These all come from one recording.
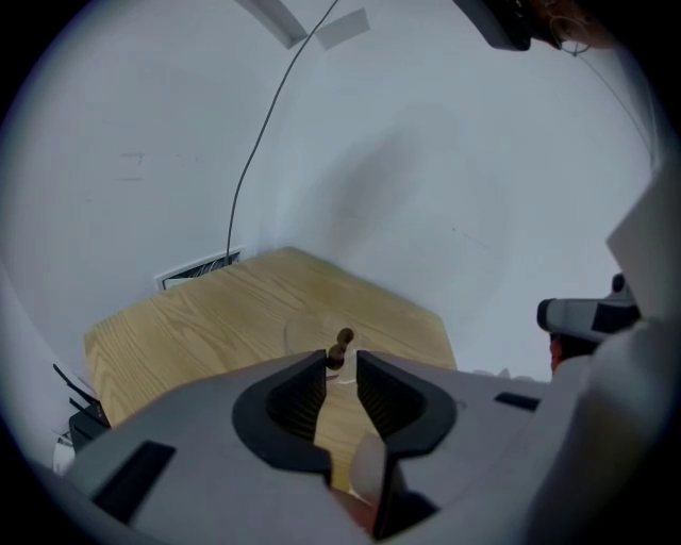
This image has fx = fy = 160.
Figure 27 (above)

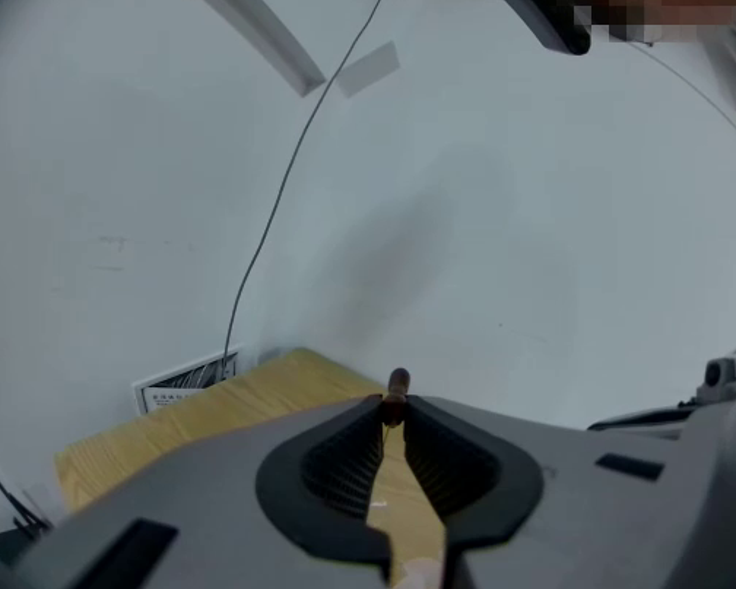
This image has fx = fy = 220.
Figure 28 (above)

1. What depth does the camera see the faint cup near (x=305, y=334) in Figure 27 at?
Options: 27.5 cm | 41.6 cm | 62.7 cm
27.5 cm
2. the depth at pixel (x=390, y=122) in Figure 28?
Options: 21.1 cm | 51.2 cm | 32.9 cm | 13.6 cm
51.2 cm
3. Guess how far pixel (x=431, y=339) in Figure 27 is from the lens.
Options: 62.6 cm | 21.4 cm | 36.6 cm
36.6 cm
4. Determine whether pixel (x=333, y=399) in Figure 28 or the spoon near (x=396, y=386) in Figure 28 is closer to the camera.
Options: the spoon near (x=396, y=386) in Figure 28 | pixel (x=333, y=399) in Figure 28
the spoon near (x=396, y=386) in Figure 28
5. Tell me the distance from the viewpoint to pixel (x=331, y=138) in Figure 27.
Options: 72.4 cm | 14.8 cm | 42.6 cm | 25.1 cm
42.6 cm
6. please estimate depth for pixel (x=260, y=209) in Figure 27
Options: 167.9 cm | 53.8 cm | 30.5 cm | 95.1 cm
53.8 cm
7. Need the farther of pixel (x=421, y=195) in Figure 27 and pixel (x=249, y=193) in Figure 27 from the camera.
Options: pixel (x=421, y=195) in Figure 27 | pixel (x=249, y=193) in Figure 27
pixel (x=249, y=193) in Figure 27
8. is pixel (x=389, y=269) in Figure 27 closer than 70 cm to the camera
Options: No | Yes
Yes
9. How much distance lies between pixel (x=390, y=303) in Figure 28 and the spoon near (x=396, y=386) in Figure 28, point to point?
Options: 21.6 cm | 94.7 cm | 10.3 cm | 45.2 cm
45.2 cm
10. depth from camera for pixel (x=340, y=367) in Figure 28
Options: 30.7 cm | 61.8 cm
61.8 cm
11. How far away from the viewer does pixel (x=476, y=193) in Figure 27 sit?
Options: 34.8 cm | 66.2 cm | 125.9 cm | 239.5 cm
34.8 cm
